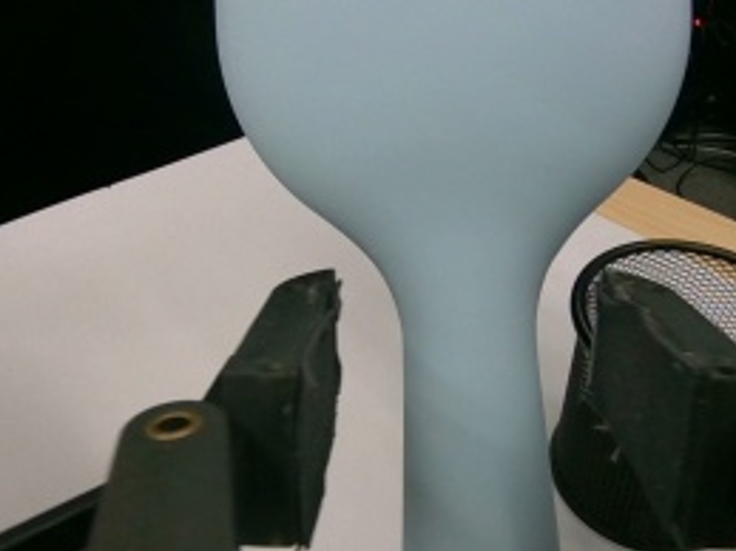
> How much is the distance from point [709, 92] to the handle @ [473, 410], in inches? Round it.
82 inches
> how far away is the handle @ [473, 410] from the camera in this shot
[inches] Round it.
4 inches
> depth from camera for point [237, 245]
[inches] Round it.
17 inches
> Find the distance between point [504, 285] and the camera. [inches] Round it.
4 inches
